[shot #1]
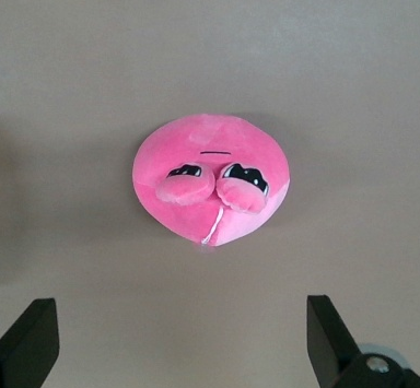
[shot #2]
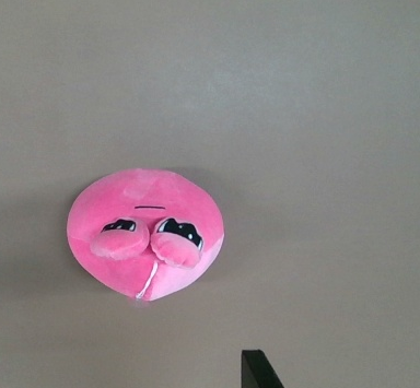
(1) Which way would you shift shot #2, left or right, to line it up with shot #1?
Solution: Right.
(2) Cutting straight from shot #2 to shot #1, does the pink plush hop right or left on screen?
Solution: Right.
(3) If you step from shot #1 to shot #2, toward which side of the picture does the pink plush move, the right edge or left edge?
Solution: Left edge.
